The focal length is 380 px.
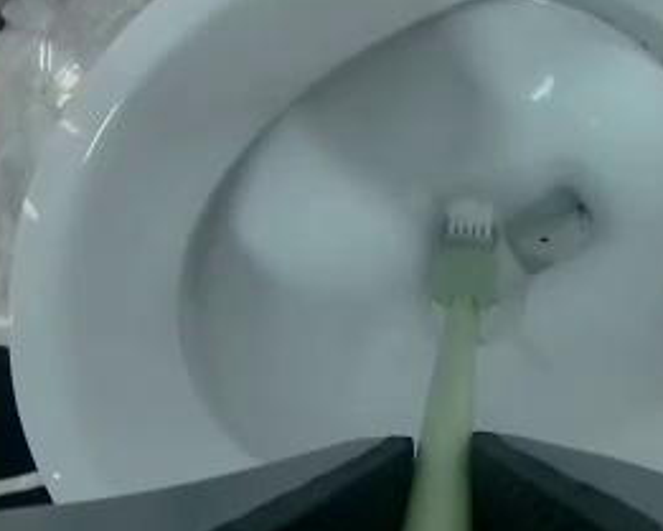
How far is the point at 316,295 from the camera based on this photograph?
29.2 centimetres

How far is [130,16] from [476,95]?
1046 millimetres

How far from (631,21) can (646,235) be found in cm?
16.4

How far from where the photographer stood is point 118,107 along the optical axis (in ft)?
0.53

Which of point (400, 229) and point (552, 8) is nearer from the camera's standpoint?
point (552, 8)

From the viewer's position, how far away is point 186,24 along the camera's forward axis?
157mm

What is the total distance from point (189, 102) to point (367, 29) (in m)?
0.10

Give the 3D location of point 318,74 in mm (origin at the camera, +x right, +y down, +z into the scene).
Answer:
(-11, -105, 205)

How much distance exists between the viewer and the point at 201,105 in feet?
0.60

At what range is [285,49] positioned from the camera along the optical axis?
18.3cm

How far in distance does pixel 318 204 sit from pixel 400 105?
9.2cm

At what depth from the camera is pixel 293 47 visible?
0.603 ft

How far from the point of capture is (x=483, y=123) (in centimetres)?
28.0

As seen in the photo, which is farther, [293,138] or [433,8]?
[293,138]

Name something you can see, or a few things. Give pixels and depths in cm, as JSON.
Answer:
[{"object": "bowl", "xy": [148, 135], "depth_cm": 17.4}, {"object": "pale green toilet brush handle", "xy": [435, 494], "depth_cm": 9.8}]

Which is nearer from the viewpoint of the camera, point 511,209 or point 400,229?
point 400,229

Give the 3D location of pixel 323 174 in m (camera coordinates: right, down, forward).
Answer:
(-0.007, -0.064, 0.273)

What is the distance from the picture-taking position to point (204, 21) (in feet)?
0.52
